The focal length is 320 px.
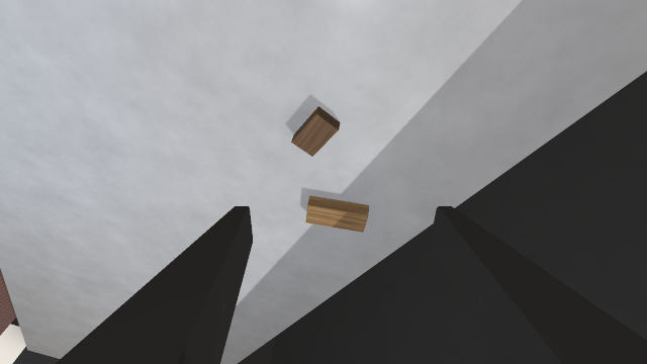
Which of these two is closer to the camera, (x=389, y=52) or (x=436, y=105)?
(x=389, y=52)

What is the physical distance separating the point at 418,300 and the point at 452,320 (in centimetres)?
13.0

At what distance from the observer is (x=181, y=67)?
0.320 meters

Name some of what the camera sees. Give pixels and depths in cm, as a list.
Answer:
- block (315, 131): 33.3 cm

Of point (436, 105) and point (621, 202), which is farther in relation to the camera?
point (621, 202)

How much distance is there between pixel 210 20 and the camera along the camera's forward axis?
0.286 m

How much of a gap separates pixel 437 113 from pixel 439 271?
0.602 m

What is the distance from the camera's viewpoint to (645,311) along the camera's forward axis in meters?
0.430

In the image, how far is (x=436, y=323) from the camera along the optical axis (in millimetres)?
741

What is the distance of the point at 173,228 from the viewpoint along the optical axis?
51.1cm

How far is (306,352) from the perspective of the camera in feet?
4.087

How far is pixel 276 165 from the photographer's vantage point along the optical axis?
1.289 feet

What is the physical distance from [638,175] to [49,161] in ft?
2.951

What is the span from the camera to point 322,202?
0.413 meters

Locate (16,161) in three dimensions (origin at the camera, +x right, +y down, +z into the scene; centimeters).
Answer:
(-43.7, -3.0, 44.9)

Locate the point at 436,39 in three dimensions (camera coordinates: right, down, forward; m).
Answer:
(0.098, -0.123, 0.273)

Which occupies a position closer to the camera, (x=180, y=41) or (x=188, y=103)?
(x=180, y=41)

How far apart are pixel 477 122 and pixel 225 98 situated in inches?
10.38
